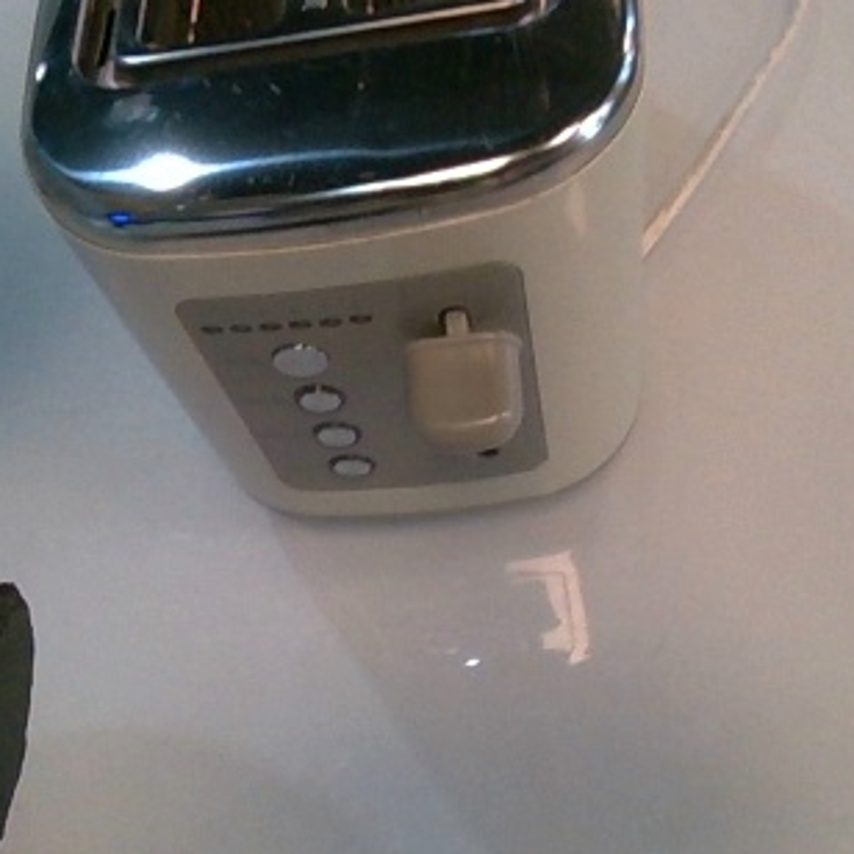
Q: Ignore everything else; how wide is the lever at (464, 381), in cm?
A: About 2.7 cm
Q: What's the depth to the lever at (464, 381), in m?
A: About 0.264 m
